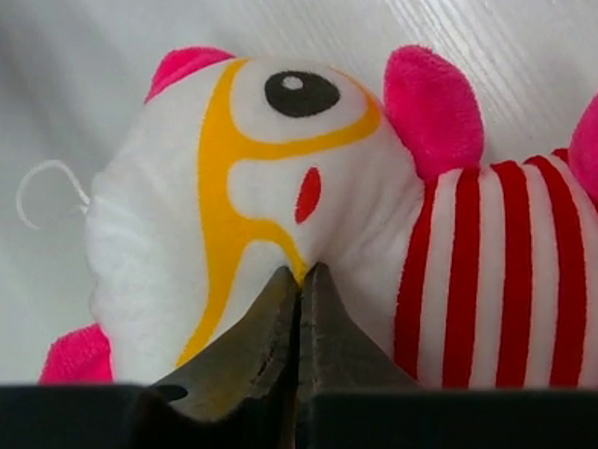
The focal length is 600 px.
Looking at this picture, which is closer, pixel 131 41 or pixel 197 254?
pixel 197 254

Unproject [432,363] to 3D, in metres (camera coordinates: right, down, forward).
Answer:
(0.031, 0.032, 0.141)

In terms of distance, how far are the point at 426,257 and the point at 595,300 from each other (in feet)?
0.135

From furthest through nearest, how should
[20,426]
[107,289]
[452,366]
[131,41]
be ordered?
[131,41] > [107,289] > [452,366] > [20,426]

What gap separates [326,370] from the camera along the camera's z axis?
83 millimetres

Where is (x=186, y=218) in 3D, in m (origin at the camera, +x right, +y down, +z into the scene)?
(-0.028, -0.002, 0.154)

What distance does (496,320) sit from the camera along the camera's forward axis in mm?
141

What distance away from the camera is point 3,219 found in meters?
0.350

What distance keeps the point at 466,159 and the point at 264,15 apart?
162mm

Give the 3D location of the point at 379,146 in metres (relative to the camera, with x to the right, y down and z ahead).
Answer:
(0.021, -0.020, 0.155)

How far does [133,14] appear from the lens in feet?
1.016

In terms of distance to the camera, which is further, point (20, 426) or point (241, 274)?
point (241, 274)

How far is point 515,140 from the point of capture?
251 mm

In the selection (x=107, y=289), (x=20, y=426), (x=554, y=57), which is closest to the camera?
(x=20, y=426)

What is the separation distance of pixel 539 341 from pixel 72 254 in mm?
267

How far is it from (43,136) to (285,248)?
0.800ft

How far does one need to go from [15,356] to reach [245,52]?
0.221 meters

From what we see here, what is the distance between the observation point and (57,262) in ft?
1.114

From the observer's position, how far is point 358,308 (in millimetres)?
144

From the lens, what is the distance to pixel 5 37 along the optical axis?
0.339 m

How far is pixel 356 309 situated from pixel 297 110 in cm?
5.3

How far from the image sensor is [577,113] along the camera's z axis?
24.2 centimetres

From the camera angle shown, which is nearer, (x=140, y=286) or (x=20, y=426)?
(x=20, y=426)
